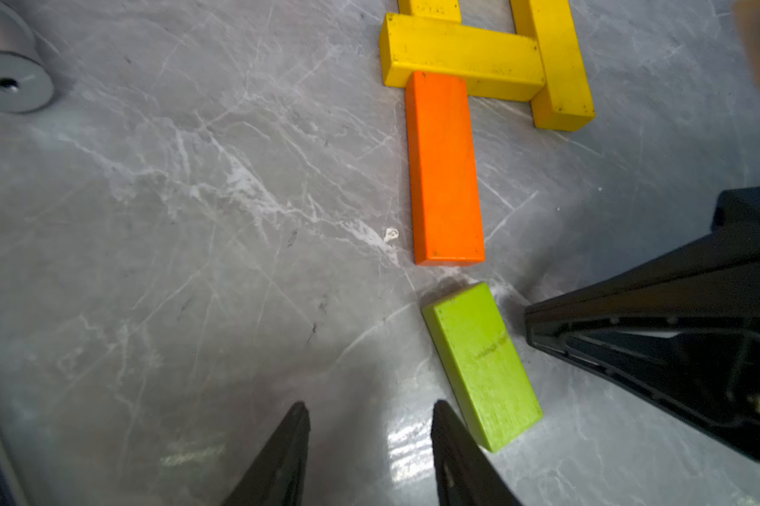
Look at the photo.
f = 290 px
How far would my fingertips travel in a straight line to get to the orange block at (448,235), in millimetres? 74 mm
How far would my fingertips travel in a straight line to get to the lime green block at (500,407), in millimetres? 58 mm
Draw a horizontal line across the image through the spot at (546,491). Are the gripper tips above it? yes
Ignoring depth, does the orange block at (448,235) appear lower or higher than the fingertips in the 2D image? higher
